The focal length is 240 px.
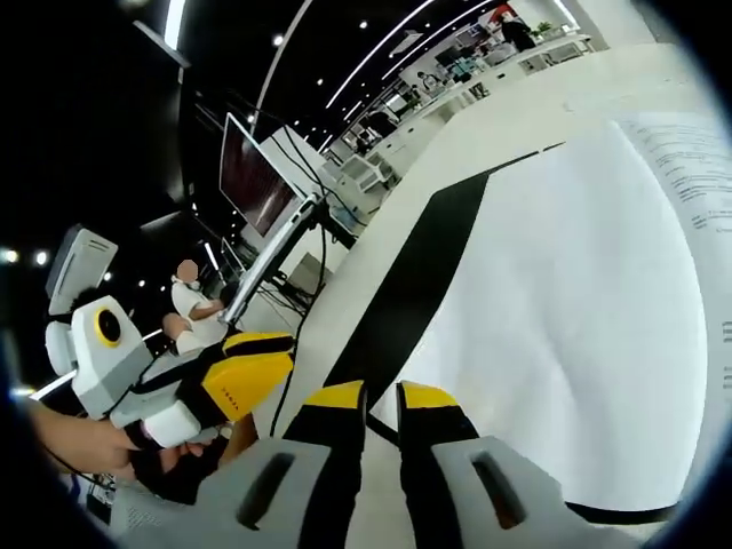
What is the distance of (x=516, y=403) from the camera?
0.295 ft

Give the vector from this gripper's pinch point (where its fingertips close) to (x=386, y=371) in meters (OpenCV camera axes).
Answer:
(0.004, 0.010, 0.056)

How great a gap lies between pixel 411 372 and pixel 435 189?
310 mm

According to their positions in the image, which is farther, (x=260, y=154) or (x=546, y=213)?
(x=260, y=154)

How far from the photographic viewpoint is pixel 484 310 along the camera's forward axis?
0.482ft

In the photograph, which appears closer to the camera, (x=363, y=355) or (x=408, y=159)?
(x=363, y=355)

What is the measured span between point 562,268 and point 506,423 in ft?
0.307

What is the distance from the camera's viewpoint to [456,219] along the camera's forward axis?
10.11 inches

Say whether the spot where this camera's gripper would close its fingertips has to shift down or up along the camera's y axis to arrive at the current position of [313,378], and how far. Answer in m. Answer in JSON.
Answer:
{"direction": "down", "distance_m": 0.052}

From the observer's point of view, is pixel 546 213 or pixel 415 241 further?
pixel 415 241

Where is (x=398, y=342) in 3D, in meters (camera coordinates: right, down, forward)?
(0.019, 0.052, 0.195)

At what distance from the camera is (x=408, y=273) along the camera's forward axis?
0.256m

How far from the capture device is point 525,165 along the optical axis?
0.211 metres

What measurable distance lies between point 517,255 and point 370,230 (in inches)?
14.23

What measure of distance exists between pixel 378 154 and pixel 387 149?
1.333 feet

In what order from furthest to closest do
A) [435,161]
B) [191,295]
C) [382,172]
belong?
[382,172]
[191,295]
[435,161]

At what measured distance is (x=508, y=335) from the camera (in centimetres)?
12.0

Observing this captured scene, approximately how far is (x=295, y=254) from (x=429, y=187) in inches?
68.54

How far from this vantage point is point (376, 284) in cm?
30.0

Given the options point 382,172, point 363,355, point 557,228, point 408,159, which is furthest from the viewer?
point 382,172

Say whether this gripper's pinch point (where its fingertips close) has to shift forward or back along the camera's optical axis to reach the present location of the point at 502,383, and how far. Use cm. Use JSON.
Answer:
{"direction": "back", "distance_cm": 2.2}

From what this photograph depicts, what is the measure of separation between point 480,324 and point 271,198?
45.9cm

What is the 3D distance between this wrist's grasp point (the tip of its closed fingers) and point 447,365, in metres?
0.044

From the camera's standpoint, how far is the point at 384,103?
14.706 ft

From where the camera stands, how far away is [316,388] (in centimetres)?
23.8

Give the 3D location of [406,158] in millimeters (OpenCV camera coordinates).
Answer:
(334, -1325, 2387)

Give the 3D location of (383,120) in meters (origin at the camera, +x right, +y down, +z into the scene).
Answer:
(0.147, -3.027, 3.874)
